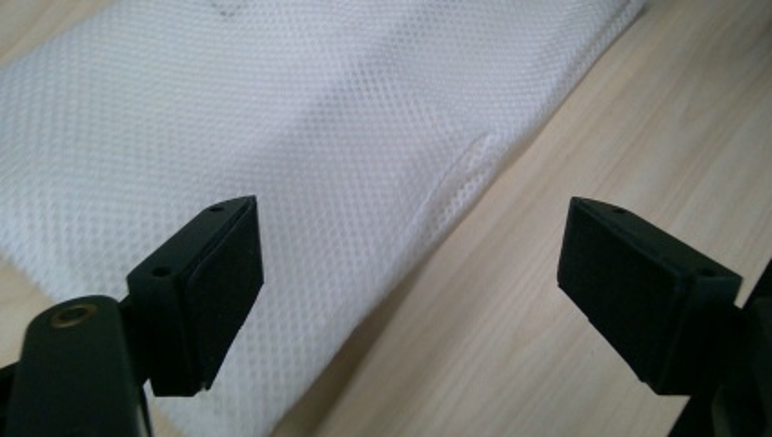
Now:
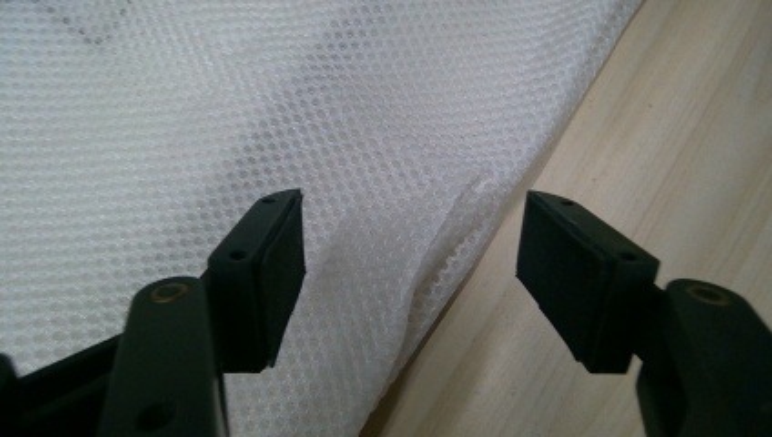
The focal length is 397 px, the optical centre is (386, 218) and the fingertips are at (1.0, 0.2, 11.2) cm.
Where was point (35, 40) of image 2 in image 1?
[181, 12]
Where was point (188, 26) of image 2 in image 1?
[297, 13]
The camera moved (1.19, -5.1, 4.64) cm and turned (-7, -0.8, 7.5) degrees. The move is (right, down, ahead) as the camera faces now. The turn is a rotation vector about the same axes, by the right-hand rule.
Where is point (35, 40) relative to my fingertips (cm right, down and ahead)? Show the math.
In image 1: (181, 12)
Lens distortion: small
Corrected for the turn = (181, 12) rotated by (7, 0.8, -7.5) degrees = (144, -21)
Shift in x = 144 - 35 = 109 px
Pixels from centre = 144 - 386 = -242 px
Depth = (focal length · move right - pixels from centre · move ahead) / shift = (397 · 1.19 - (-242) · 4.64) / 109 = (472.43 - (-1122.88)) / 109 = 1595.31 / 109 = 14.6 cm
Right of the camera = (x - centre x) · depth / focal length = (35 - 386) · 14.6 / 397 = -12.9 cm
Down from the camera = (y - centre y) · depth / focal length = (40 - 218) · 14.6 / 397 = -6.5 cm
From the fingertips = (right, down, depth) - fingertips = (-12.9, -6.5, 14.6) - (1.0, 0.2, 11.2) = (-13.9, -6.7, 3.4) cm
Between the fingers? no
